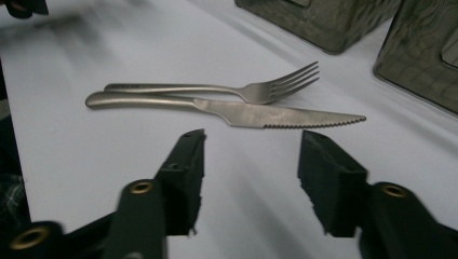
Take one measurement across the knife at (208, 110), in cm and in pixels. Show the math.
Actual span ≈ 21.4 cm
Opposite edges: (87, 98), (339, 125)
Span in the image = √((339 − 87)² + (125 − 98)²) = 253 px
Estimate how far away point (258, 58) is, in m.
0.218
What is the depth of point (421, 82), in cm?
16.0
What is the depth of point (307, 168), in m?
0.092
